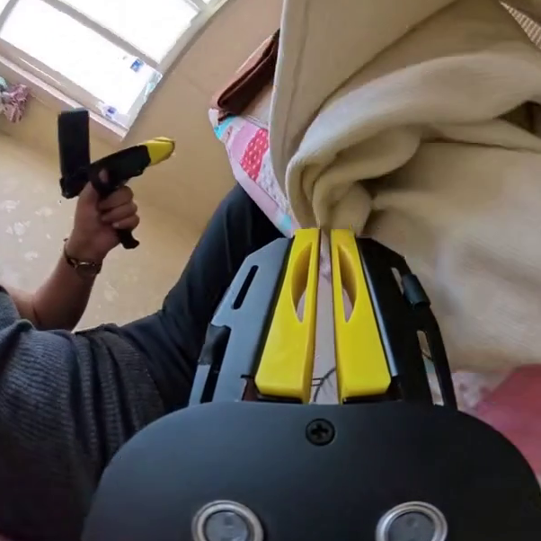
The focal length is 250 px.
depth to the spot at column 187, row 93 (meters)	1.71
farthest of the spot at column 255, row 25 and the spot at column 203, row 302	spot at column 255, row 25
camera-nearest of the spot at column 213, row 250 and the spot at column 190, row 29	spot at column 213, row 250
depth of the spot at column 223, row 23 (meters)	1.36
the spot at column 191, row 287 camera range (meters)	0.70
